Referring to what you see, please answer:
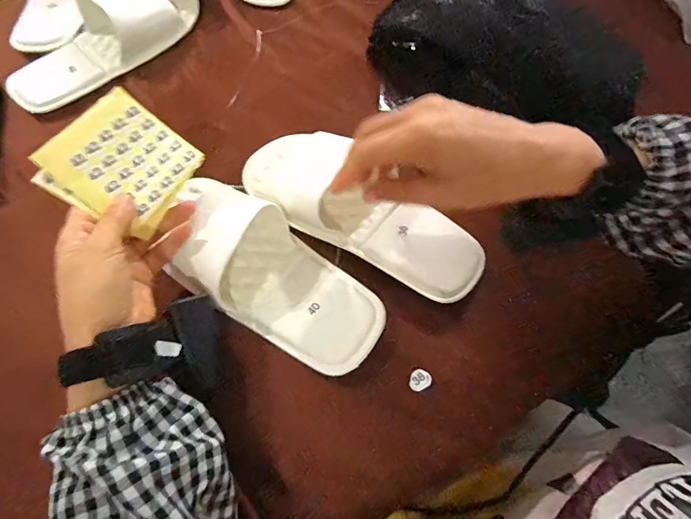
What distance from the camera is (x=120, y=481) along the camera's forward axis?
8.16 inches

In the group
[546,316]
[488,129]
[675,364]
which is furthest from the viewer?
[546,316]

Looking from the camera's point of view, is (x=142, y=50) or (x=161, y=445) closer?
(x=161, y=445)

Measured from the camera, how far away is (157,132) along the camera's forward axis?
0.317 metres

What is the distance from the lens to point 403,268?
331mm

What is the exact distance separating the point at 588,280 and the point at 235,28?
1.626ft

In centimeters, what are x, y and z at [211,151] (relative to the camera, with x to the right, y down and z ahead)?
(-14.2, -11.4, 41.1)

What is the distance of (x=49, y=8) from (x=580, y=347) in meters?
0.746

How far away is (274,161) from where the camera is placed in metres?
0.386

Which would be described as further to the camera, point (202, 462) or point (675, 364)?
point (675, 364)

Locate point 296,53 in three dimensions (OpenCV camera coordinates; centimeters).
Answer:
(-5.8, -24.5, 46.3)

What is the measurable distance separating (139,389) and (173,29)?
1.366 feet

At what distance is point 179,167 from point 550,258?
377 mm

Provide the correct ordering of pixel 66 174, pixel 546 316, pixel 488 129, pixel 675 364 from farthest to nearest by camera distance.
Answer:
pixel 546 316, pixel 675 364, pixel 66 174, pixel 488 129

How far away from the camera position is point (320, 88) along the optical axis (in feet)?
1.460

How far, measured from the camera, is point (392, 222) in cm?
34.5

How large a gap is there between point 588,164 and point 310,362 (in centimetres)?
23.3

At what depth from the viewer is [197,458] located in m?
0.241

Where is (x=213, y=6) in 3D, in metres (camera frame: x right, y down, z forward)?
(-0.166, -0.319, 0.491)

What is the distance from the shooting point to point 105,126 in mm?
305

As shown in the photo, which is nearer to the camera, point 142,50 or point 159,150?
point 159,150

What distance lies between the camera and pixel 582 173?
229 millimetres

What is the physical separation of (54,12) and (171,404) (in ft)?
1.713
